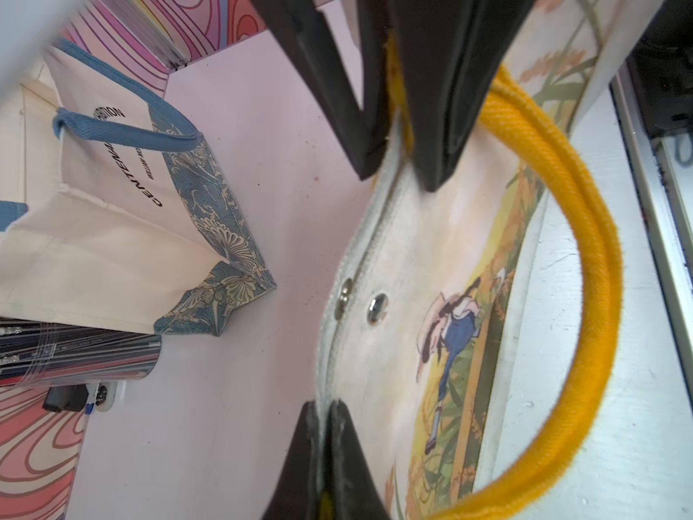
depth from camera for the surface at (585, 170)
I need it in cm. I'd say 11.4 centimetres.
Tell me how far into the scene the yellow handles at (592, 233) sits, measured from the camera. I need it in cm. 11.9 centimetres from the camera.
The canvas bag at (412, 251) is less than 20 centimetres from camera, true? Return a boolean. true
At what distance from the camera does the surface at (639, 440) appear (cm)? About 24.4 centimetres.
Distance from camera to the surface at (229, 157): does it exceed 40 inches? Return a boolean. false
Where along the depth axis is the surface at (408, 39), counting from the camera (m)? The surface at (408, 39) sits about 0.069 metres away.
